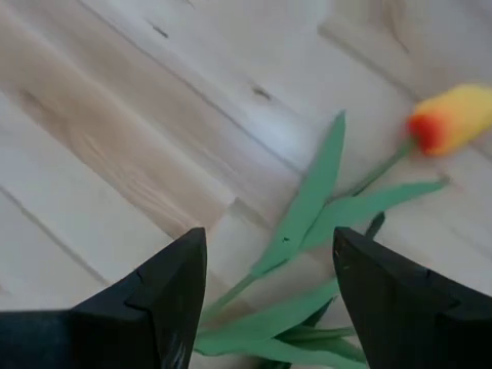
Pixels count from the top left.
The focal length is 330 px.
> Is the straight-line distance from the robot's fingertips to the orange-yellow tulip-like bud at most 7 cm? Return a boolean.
False
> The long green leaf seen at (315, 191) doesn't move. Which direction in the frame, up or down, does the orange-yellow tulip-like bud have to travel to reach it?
Down
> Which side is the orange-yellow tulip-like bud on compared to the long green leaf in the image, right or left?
Right
